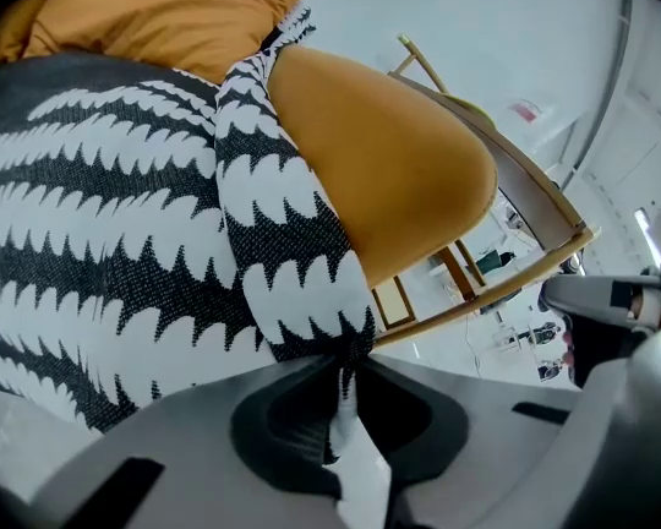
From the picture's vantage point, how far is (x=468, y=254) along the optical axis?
0.493 meters

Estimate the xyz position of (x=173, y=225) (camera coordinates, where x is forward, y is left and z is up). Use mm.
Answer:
(82, 84, 20)

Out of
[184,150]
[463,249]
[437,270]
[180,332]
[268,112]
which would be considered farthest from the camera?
[437,270]

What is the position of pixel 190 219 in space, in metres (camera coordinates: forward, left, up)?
(0.087, 0.077, 0.024)

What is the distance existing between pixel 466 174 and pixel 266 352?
146mm

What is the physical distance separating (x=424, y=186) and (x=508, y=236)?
5.783ft

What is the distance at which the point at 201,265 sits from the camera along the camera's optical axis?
3.33 inches

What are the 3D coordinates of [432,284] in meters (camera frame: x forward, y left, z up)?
(1.702, -1.027, -0.206)

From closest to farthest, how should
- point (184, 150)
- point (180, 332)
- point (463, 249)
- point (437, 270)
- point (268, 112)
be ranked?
point (180, 332) < point (184, 150) < point (268, 112) < point (463, 249) < point (437, 270)

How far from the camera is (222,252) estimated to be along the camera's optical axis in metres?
0.097

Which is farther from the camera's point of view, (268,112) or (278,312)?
(268,112)

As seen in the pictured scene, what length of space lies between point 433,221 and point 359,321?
0.228 feet

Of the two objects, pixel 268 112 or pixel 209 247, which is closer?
pixel 209 247

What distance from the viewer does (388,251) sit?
3.97 inches

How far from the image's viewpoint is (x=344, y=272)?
0.106 metres

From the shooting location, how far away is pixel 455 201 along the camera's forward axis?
7.8 centimetres

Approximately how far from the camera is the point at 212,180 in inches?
3.97

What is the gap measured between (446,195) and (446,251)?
10.91 inches

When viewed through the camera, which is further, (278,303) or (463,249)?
(463,249)

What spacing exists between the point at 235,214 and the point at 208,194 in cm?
2.1

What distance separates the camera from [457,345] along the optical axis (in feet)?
4.280

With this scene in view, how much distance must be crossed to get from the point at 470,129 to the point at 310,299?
0.447 metres

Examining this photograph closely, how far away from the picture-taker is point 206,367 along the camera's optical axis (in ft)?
0.292
